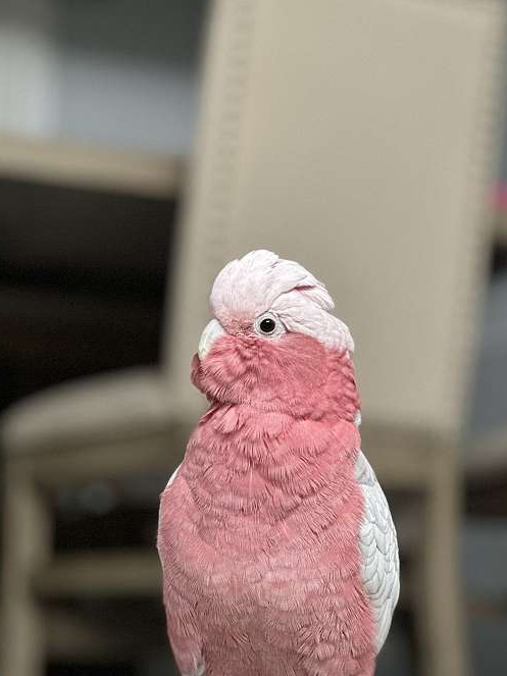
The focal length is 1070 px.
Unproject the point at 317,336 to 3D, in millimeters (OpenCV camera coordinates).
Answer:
(31, 0, 519)

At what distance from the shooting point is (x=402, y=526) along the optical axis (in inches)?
58.8

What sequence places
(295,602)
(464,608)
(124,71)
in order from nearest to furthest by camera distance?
(295,602)
(464,608)
(124,71)

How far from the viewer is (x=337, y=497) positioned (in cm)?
50

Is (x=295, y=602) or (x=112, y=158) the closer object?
(x=295, y=602)

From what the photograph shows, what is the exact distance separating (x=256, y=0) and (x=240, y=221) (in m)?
0.27

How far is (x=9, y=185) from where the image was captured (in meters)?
1.45

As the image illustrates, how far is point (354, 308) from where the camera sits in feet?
4.17

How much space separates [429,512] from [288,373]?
98cm

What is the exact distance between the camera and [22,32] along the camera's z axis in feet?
13.2

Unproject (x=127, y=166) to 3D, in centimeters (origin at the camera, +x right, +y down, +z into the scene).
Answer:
(-17, -23, 144)

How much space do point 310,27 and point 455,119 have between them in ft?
0.78

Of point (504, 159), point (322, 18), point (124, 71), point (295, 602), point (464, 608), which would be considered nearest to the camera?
point (295, 602)

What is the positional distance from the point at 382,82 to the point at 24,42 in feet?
9.80

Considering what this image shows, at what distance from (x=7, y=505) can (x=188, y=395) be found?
41 cm

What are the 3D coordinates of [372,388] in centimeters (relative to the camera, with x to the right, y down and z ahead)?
(15, 7, 137)

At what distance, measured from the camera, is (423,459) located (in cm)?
144

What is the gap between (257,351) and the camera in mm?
511

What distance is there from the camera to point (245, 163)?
4.25 feet

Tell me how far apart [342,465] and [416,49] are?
37.3 inches

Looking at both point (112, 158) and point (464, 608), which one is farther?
point (464, 608)

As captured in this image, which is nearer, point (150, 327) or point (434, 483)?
point (434, 483)

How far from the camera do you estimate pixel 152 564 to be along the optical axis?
133 cm
